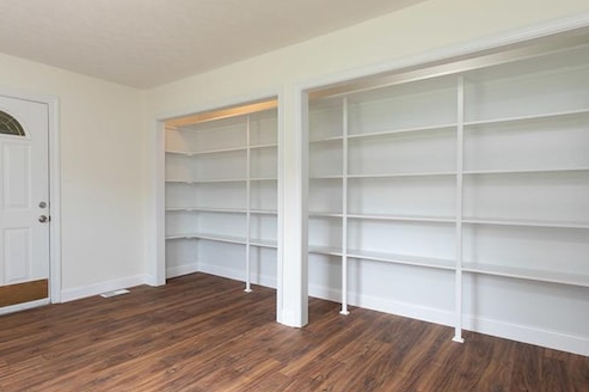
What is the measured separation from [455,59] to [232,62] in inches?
81.0

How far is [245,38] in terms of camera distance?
2913mm

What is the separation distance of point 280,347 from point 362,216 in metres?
1.41

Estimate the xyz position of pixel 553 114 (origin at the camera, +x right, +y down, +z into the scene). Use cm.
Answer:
(176, -56, 251)

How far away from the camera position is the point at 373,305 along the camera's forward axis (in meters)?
3.66

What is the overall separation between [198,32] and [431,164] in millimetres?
2412

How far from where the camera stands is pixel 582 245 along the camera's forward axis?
2.76 m

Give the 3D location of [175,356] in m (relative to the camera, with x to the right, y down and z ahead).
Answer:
(-0.89, 1.19, 2.51)

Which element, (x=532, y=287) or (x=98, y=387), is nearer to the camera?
(x=98, y=387)

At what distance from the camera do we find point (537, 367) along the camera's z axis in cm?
252

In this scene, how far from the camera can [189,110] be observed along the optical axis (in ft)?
12.6

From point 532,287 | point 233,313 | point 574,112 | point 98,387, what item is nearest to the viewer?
point 98,387

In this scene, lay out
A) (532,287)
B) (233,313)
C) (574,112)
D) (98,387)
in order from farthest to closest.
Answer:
(233,313) → (532,287) → (574,112) → (98,387)

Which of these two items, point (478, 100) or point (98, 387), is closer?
point (98, 387)

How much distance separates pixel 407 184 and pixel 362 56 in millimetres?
1381

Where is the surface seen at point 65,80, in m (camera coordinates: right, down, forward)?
(-2.52, -1.27, 3.62)

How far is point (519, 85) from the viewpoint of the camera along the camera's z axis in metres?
2.96

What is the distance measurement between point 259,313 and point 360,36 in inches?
105

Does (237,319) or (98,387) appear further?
(237,319)

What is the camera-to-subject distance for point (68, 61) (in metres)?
3.34

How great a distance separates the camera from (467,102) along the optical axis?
3160 mm

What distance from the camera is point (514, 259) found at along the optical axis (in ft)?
9.88

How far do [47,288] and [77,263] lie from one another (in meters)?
0.37
